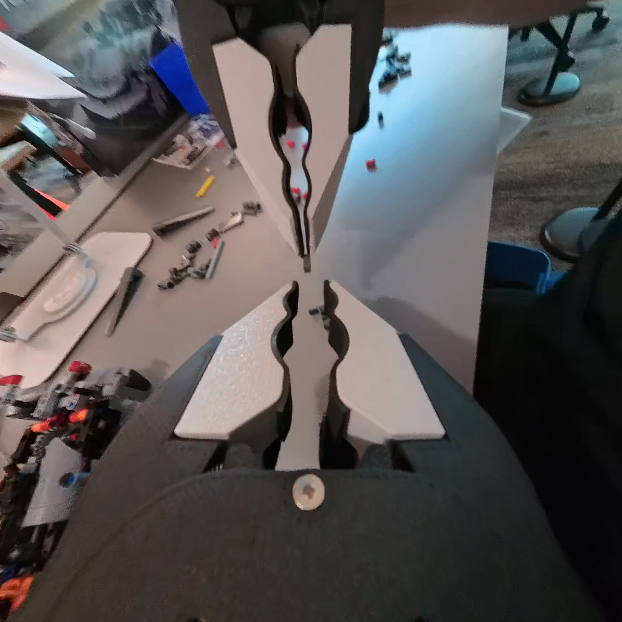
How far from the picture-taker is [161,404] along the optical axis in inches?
2.76

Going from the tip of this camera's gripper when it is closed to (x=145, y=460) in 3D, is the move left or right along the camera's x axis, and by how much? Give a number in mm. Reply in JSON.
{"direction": "left", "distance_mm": 37}

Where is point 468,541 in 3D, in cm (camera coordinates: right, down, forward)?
(2.6, 3.8, 4.3)

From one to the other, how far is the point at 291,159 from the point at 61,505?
15.42 inches

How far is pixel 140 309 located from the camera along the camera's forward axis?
0.958ft

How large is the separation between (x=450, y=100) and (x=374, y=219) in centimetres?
19.2

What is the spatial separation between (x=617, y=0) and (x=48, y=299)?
3.064 metres

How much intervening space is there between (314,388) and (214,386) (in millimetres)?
116

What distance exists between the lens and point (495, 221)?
3.512 feet

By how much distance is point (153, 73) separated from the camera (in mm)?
540

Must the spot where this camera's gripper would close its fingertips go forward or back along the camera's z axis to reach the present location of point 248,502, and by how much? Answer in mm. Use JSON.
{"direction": "back", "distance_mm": 104}

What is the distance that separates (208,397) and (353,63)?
0.495ft

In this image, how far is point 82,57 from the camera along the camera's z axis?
0.455m

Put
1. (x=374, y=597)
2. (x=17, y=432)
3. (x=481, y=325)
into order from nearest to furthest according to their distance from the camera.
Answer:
(x=374, y=597), (x=481, y=325), (x=17, y=432)

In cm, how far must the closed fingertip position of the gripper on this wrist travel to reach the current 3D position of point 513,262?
81.5

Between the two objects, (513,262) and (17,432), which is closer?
(17,432)

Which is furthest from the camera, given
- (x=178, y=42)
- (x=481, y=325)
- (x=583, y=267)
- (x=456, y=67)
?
(x=178, y=42)

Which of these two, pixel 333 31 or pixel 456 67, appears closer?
pixel 333 31

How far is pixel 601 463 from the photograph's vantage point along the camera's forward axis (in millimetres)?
123

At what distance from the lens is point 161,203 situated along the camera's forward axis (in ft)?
1.351

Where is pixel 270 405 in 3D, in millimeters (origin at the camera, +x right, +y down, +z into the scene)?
(-11, 25, 69)

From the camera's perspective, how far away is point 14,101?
0.268 m

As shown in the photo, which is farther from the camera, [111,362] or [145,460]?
[111,362]

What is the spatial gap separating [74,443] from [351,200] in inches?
12.47

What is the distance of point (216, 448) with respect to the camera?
0.060m

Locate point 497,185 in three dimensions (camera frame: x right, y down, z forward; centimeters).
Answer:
(82.4, -55.4, 115.5)

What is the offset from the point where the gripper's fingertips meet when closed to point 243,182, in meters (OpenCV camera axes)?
(-0.094, -0.162, 0.210)
